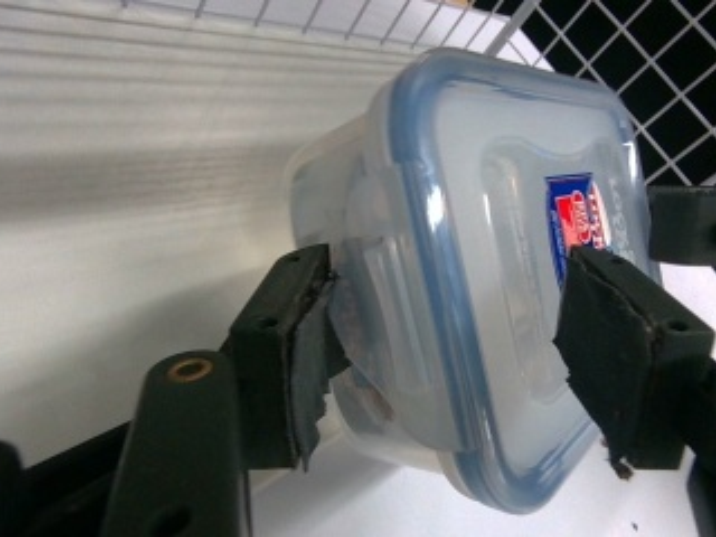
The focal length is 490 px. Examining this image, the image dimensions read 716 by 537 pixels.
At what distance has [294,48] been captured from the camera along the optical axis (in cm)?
20.7

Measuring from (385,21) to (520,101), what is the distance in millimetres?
194

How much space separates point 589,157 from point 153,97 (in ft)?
0.424

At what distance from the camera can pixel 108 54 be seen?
153 mm

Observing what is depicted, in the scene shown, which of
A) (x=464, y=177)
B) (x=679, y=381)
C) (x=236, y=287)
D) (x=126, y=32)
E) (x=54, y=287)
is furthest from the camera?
(x=126, y=32)

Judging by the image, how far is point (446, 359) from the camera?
7.3cm

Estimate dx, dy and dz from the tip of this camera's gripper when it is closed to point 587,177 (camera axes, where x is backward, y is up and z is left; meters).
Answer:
(-0.007, 0.030, -0.038)

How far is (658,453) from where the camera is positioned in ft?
0.207

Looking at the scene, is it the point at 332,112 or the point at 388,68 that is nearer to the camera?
the point at 332,112

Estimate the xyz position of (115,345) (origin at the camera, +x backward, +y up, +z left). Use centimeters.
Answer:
(-11.0, -1.7, 5.3)

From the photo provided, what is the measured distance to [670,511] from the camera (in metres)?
0.193

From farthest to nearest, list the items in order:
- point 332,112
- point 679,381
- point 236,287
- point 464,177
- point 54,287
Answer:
point 332,112, point 236,287, point 54,287, point 464,177, point 679,381

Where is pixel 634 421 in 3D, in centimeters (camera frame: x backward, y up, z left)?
(-6.4, -2.1, -3.8)

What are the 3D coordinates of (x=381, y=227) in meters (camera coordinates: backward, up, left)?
(-0.076, 0.007, -0.004)

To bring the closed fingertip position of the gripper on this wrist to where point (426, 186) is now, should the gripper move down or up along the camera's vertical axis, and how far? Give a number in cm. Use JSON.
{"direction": "up", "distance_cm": 1.9}

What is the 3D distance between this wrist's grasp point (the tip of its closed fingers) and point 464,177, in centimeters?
3.5

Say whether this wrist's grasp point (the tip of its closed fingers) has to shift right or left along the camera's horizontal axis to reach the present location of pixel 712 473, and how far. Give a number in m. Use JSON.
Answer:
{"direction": "right", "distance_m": 0.022}

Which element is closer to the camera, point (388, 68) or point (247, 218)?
point (247, 218)

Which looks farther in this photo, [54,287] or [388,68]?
[388,68]

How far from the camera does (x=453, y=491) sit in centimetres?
14.8

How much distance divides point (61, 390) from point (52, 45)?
0.336 ft

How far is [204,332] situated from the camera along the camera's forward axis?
0.398 ft

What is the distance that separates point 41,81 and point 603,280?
0.485ft

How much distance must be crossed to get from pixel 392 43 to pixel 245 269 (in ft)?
0.585

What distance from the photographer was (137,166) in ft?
0.450

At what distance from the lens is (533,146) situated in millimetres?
103

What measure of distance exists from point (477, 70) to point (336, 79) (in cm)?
12.7
